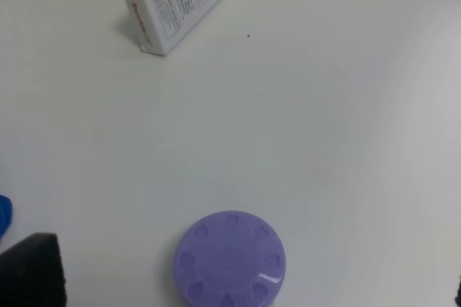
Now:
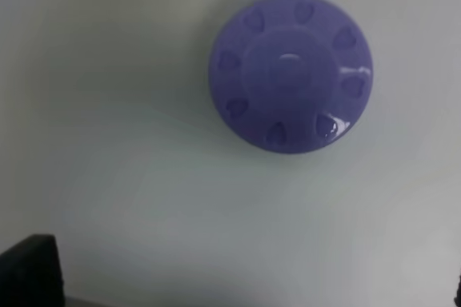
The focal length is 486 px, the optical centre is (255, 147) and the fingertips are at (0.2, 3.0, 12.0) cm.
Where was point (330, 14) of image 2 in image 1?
[249, 219]
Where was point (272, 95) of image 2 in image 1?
[219, 275]
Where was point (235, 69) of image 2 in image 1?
[191, 263]
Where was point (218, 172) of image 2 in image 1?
out of view
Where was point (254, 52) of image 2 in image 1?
[203, 249]
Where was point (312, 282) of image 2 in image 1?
out of view
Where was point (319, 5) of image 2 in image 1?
[241, 215]
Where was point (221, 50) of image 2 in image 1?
[180, 254]
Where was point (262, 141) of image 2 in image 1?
out of view
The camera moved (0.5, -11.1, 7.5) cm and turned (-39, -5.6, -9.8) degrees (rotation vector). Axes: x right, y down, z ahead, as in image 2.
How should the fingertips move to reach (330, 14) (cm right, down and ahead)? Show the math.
Same point in image 1: (249, 219)
Lens distortion: small
Without the rotation = (249, 219) rotated by (39, 5.6, 9.8) degrees = (319, -137)
Parallax in y = -137 − 14 = -151 px
Pixels from centre = -137 − 147 = -284 px
Depth = (focal length × move down − pixels from centre × move ahead) / parallax = (486 × (-11.1) − (-284) × 7.5) / (-151) = (-5394.6 − (-2130)) / (-151) = -3264.6 / (-151) = 21.6 cm
Right of the camera = (x − centre x) × depth / focal length = (330 − 255) × 21.6 / 486 = 3.3 cm
Down from the camera = (y − centre y) × depth / focal length = (14 − 147) × 21.6 / 486 = -5.9 cm
From the fingertips = (right, down, depth) − fingertips = (3.3, -5.9, 21.6) − (0.2, 3.0, 12.0) = (3.1, -8.9, 9.6) cm
Between the fingers? no
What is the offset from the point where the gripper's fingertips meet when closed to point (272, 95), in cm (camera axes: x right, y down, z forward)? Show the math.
Same point in image 1: (219, 275)
Lens distortion: small
Without the rotation = (219, 275) rotated by (39, 5.6, 9.8) degrees = (276, -75)
Parallax in y = -75 − 95 = -170 px
Pixels from centre = -75 − 147 = -222 px
Depth = (focal length × move down − pixels from centre × move ahead) / parallax = (486 × (-11.1) − (-222) × 7.5) / (-170) = (-5394.6 − (-1665)) / (-170) = -3729.6 / (-170) = 21.9 cm
Right of the camera = (x − centre x) × depth / focal length = (272 − 255) × 21.9 / 486 = 0.8 cm
Down from the camera = (y − centre y) × depth / focal length = (95 − 147) × 21.9 / 486 = -2.3 cm
From the fingertips = (right, down, depth) − fingertips = (0.8, -2.3, 21.9) − (0.2, 3.0, 12.0) = (0.6, -5.3, 9.9) cm
Between the fingers? no
